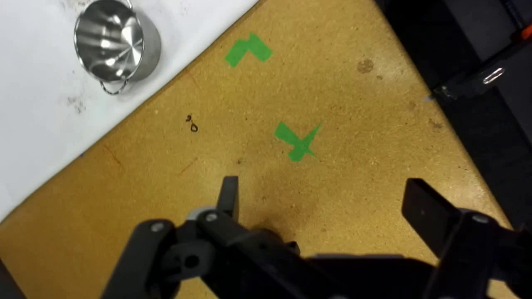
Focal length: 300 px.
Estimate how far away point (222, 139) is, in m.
0.50
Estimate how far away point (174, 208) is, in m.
0.55
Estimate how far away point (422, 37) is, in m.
0.39
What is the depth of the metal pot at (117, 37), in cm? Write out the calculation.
True span ~ 12.5 cm
Edges: (85, 69), (145, 16)
Apparent span = sqrt((145 - 85)**2 + (69 - 16)**2) = 80 px
Distance = focal length * true span / apparent span = 300 * 12.5 / 80 = 46.9 cm
